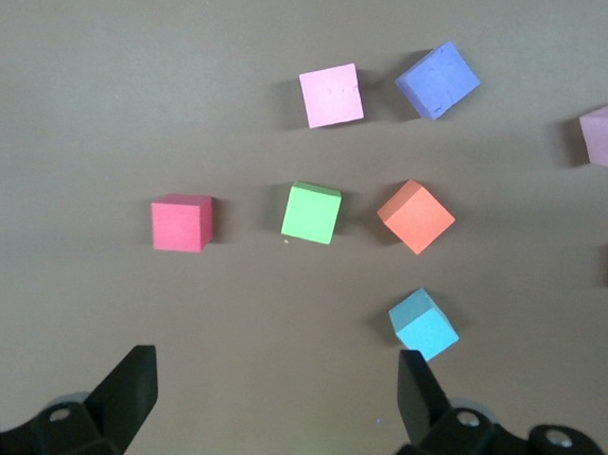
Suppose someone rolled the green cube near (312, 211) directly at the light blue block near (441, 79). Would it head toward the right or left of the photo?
right

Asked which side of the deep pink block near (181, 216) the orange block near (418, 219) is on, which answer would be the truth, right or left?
right

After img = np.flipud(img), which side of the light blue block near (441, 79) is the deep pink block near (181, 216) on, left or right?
left

